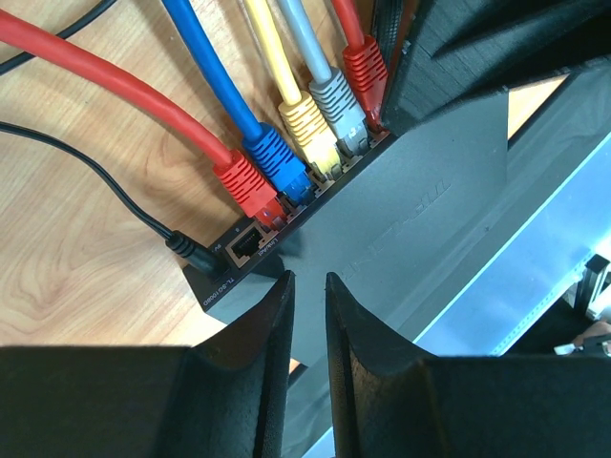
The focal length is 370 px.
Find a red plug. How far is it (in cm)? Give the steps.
Pixel: (241, 178)
Opposite edges: (239, 205), (266, 180)
Apparent size = √((266 − 239)² + (205 − 180)²) = 37 px
Real size ≈ 1.2 cm
Depth = focal length × real size ÷ apparent size = 370 × 1.2 ÷ 37 = 12.0 cm
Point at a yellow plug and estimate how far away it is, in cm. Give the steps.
Pixel: (315, 138)
Opposite edges: (298, 147), (330, 128)
Apparent size = √((330 − 298)² + (147 − 128)²) = 37 px
Real size ≈ 1.4 cm
Depth = focal length × real size ÷ apparent size = 370 × 1.4 ÷ 37 = 14.0 cm
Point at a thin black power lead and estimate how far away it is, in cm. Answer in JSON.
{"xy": [73, 28], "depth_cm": 8.8}
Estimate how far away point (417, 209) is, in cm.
18.0
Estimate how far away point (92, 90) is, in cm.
9.9
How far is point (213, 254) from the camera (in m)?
0.137
